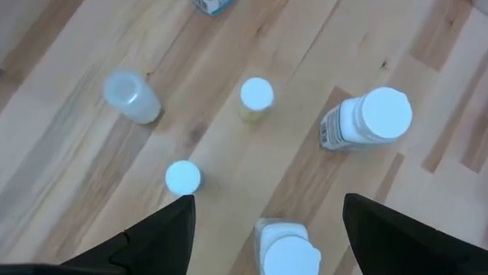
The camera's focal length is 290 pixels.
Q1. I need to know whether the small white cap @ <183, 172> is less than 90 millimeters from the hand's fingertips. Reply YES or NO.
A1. NO

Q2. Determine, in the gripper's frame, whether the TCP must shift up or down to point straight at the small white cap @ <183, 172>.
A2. down

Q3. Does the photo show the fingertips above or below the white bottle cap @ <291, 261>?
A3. above

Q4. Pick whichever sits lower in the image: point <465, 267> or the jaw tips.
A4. point <465, 267>

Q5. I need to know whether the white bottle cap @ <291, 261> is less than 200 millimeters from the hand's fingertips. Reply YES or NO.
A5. YES

